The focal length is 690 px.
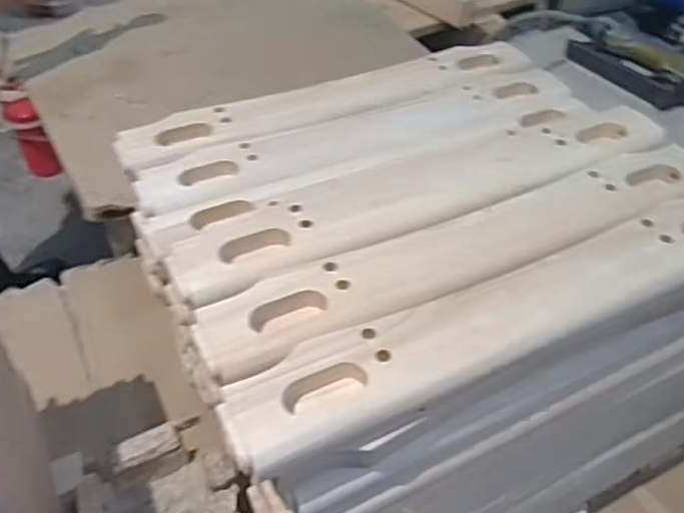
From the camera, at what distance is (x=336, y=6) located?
1.45 m

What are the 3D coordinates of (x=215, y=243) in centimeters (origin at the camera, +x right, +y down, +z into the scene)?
(-10.1, -1.0, 56.2)

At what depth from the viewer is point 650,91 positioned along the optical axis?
35.90 inches

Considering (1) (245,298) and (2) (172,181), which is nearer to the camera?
(1) (245,298)

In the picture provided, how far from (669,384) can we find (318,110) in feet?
1.53

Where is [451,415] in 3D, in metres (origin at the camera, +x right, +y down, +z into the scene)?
(0.079, 0.115, 0.498)

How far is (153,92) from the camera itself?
116.3 centimetres

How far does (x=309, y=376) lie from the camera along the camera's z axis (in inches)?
18.44

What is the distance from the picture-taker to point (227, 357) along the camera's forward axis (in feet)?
1.58

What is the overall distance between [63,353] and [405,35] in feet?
2.89

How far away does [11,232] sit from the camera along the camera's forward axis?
7.692ft

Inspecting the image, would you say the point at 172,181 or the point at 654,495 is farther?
the point at 654,495

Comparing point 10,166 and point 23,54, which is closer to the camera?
point 23,54

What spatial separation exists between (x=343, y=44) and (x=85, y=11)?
0.51m

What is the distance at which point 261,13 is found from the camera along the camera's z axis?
1.41 metres

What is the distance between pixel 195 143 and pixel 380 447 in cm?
39.4

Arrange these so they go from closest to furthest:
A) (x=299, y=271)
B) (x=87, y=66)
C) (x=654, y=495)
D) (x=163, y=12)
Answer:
(x=299, y=271)
(x=654, y=495)
(x=87, y=66)
(x=163, y=12)

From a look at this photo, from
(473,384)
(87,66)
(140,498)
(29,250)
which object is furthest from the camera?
(29,250)

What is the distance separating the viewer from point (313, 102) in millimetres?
784

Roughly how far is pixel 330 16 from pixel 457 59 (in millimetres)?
633

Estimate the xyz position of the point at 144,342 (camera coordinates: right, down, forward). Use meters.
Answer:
(-0.260, 0.113, 0.932)

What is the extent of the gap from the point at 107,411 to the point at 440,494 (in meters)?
0.45

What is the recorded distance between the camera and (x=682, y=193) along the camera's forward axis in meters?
0.61
